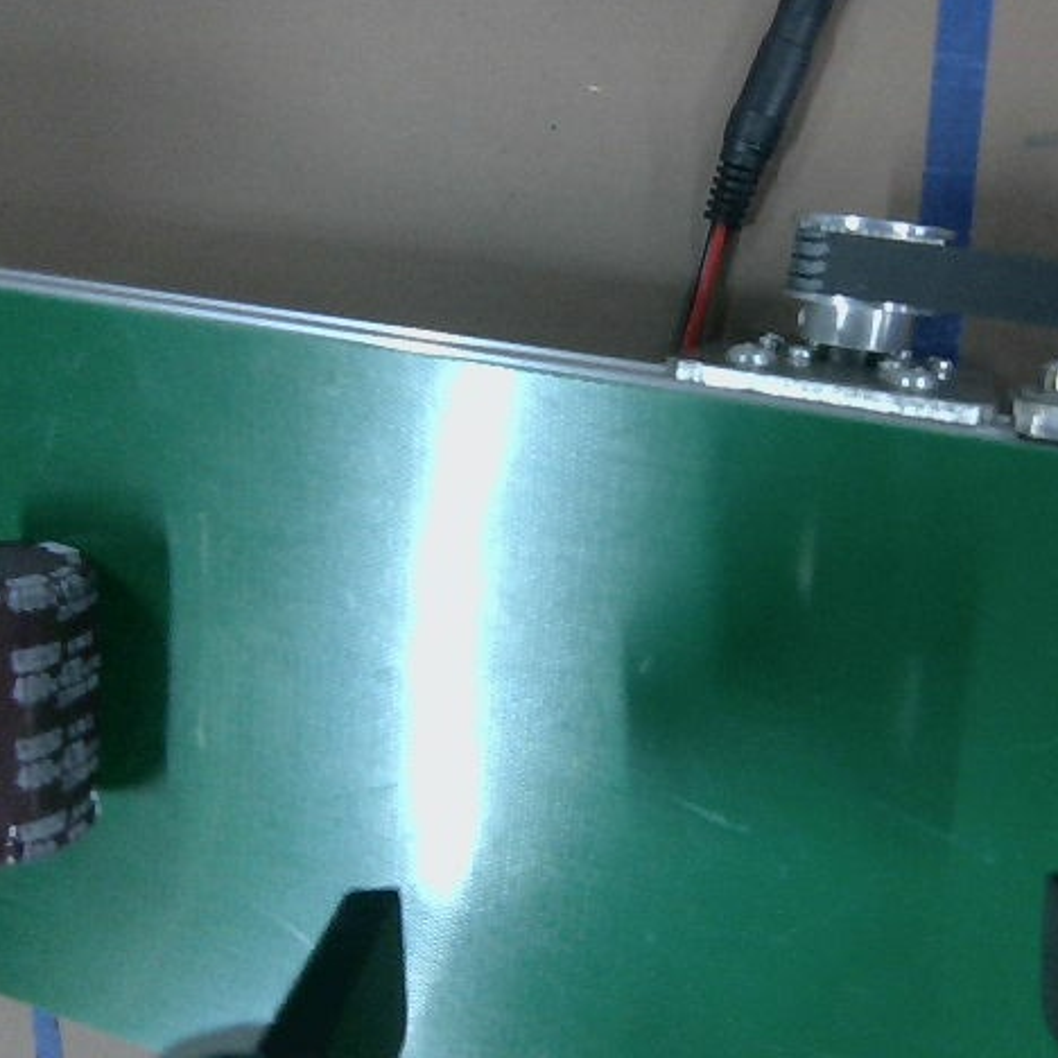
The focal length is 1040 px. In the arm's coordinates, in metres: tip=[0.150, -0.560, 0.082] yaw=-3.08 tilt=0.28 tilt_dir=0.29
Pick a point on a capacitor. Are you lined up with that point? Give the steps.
Capacitor: at (3, 611)
Spot straight below the gripper: (731, 864)
Gap right in the picture ≈ -0.118 m
Gap up in the picture ≈ 0.043 m
Picture right, in the arm's axes = (cos(yaw), sin(yaw)) = (cos(-3.08), sin(-3.08)) = (-0.998, -0.062)
Picture up, in the arm's axes = (-sin(yaw), cos(yaw)) = (0.062, -0.998)
Move = gap right × picture right + gap up × picture up = -0.118 × (-0.998, -0.062) + 0.043 × (0.062, -0.998) = (0.120, -0.036) m
New position = tip + move = (0.150, -0.560) + (0.120, -0.036) = (0.270, -0.596) m
Distance to move = √(0.120² + (-0.036)²) = 0.125 m
Lined up (within 0.02 m)? 0.125 ≥ 0.02, so no
